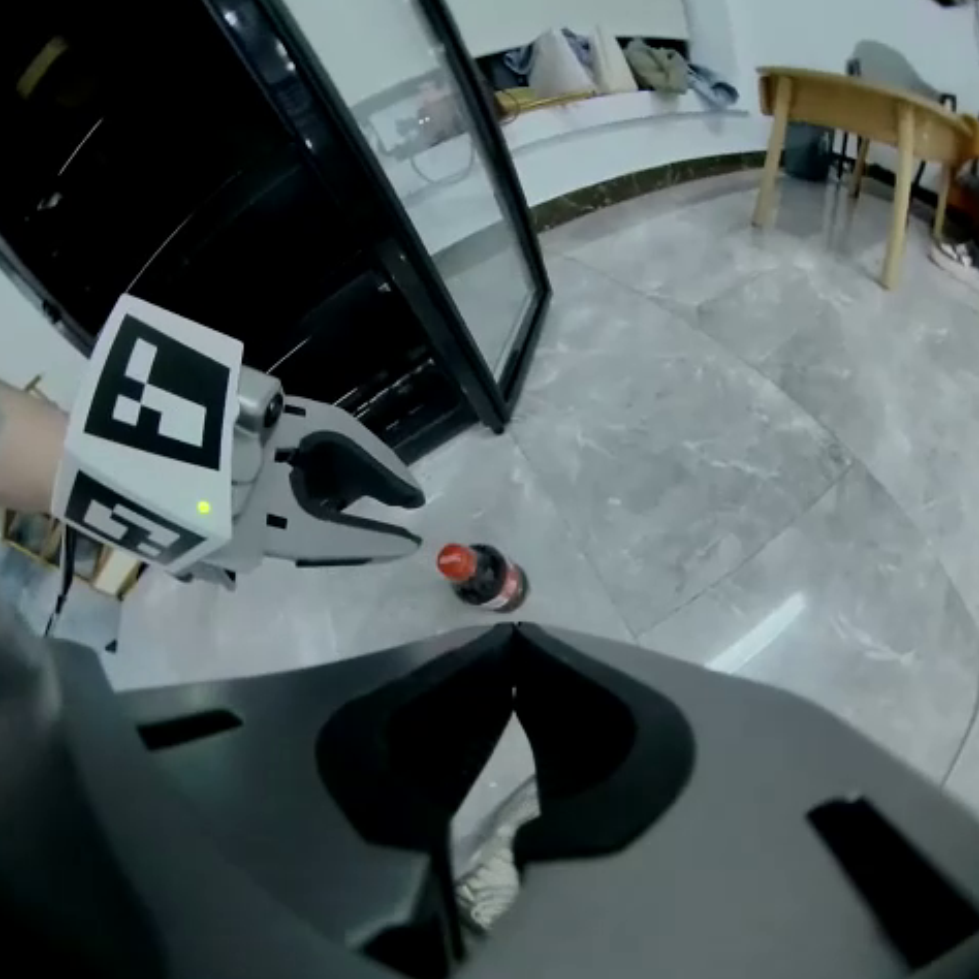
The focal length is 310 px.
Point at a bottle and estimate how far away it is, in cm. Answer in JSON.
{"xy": [480, 579], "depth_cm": 28.9}
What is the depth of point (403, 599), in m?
0.436
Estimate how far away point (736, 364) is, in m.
0.456
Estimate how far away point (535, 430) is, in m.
0.515
